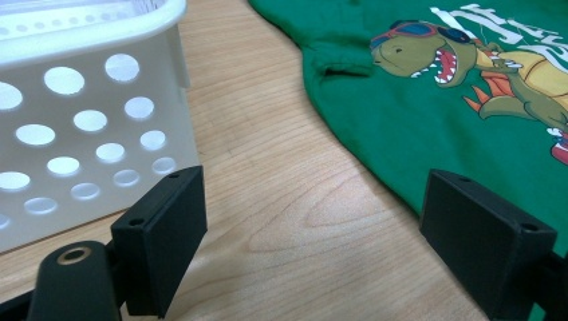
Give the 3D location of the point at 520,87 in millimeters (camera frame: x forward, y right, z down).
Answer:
(203, 166, -52)

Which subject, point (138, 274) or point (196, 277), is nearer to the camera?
point (138, 274)

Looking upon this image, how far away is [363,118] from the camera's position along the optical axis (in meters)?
0.18

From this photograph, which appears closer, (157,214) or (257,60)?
(157,214)

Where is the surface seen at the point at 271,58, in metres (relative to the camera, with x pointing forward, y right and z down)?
(0.223, -0.010, -0.079)

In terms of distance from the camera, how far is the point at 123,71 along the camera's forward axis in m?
0.08

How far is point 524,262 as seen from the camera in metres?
0.06

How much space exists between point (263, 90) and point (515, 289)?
16.5 cm

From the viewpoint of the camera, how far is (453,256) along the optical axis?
0.08 meters

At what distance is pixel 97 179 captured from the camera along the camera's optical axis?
0.360ft

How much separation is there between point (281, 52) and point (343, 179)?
12.8 centimetres

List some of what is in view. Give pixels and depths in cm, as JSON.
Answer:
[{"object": "white perforated plastic basket", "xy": [81, 100], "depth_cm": 8.5}]

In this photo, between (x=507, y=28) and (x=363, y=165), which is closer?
(x=363, y=165)

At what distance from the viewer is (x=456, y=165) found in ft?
0.51

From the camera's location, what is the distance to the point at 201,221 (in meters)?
0.09

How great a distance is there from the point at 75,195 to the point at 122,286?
0.07m

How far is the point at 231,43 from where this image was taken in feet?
0.77

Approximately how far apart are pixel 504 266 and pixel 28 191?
0.14 metres
